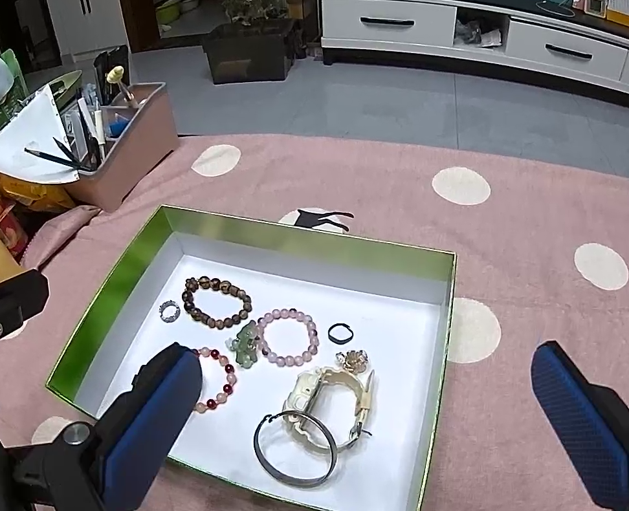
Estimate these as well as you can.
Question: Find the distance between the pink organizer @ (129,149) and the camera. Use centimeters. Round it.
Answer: Approximately 48 centimeters.

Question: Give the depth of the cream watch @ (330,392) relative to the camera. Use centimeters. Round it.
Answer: It's roughly 31 centimeters from the lens.

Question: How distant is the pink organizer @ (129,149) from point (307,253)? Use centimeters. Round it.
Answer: Roughly 31 centimeters in a straight line.

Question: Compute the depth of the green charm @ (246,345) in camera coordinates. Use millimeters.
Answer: It's about 325 millimeters away.

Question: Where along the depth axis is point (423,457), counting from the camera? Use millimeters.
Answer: I'd estimate 222 millimeters.

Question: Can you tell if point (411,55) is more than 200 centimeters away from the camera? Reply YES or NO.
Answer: NO.

